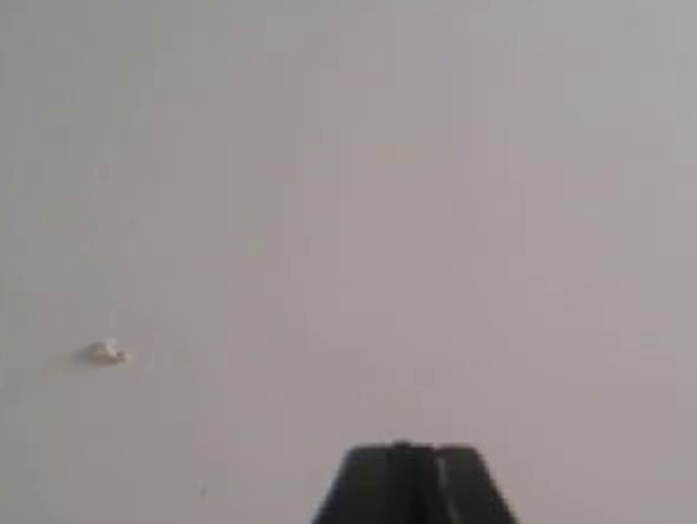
1. What distance is the spot at (460, 308) from the camera at? A rough figure will do. Reply in plain English.
Somewhere near 74 cm.
2. Find the real distance, not the image one, between the spot at (304, 227) and the spot at (26, 215). A rough figure will do. Reply in plain English.
approx 16 cm
3. what depth is the spot at (308, 157) at
A rough figure will do. Reply in plain English.
Looks like 68 cm.
4. How far away from the viewer does the spot at (54, 480) sit? A rough figure will do. Reply in plain English.
The camera is 72 cm from the spot at (54, 480).
5. Estimate, in the real 3D scene, the distance from the spot at (460, 308) to the spot at (306, 348). A rough figure will do. Reply in plain English.
10 cm or so.
6. What is the true 3D distance from the spot at (308, 157) to the spot at (54, 480)? A rough figure will do. Reply in plain English.
They're about 25 cm apart.
7. Does the spot at (304, 227) lie beyond 40 cm of the camera? Answer yes or no.
Yes
